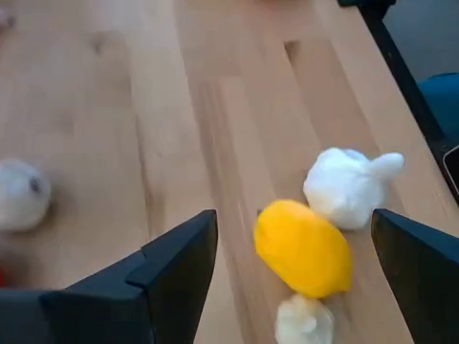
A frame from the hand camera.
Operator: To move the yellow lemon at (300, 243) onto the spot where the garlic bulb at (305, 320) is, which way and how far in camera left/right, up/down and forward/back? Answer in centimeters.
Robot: 0.3 right, then 4.6 down, then 0.3 forward
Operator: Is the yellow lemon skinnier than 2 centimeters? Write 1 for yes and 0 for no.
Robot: 0
